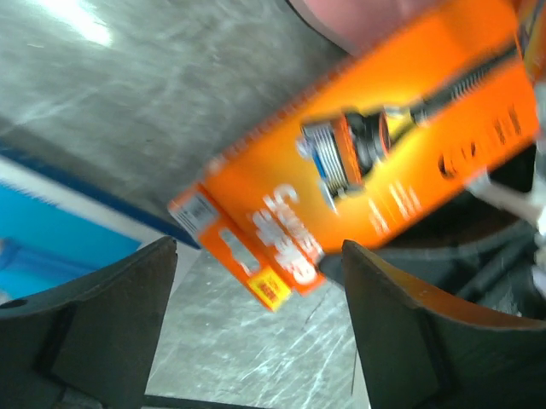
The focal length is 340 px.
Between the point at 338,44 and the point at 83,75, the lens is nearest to the point at 83,75.
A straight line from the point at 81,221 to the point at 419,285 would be seven inches long.
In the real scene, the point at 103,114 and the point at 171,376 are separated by nine inches, point to point.
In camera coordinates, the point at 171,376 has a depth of twelve inches.
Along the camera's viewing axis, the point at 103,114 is eight inches out.
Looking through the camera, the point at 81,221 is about seven inches away.
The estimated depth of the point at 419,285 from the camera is four inches.
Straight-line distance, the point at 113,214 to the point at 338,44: eight inches.
